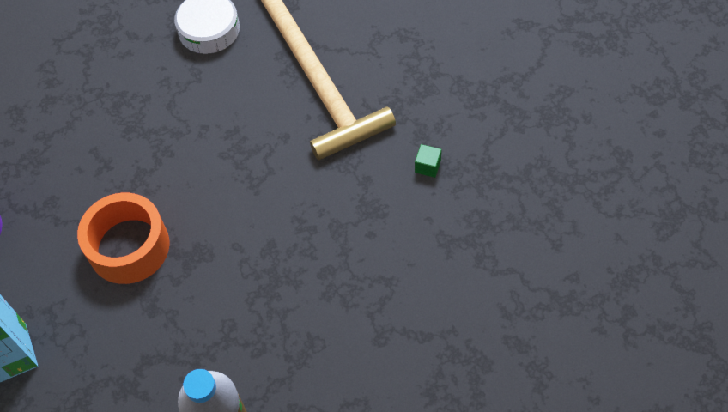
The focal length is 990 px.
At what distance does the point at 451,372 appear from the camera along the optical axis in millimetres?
1115

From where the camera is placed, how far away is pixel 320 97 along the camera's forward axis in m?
1.292

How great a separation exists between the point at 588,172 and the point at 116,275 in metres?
0.590

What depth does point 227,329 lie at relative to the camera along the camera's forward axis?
1153 millimetres

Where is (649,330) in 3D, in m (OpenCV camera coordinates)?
(0.326, 0.143, 1.130)

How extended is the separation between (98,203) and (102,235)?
5.0 centimetres

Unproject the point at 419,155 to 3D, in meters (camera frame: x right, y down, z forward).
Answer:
(0.069, -0.062, 1.227)

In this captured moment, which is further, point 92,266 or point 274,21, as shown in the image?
point 274,21

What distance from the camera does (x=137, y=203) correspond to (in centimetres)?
118.5

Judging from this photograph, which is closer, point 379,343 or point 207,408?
point 207,408

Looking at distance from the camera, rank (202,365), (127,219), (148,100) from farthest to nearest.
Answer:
1. (148,100)
2. (127,219)
3. (202,365)

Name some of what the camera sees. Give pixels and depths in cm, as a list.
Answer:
- cube (427, 160): 122.2 cm

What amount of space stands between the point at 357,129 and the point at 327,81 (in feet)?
0.280

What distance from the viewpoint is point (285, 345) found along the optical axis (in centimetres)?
114.0

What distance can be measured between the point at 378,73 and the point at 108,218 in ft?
1.314

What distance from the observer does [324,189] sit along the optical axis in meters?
1.240

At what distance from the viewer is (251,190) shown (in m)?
1.244

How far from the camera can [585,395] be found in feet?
3.596
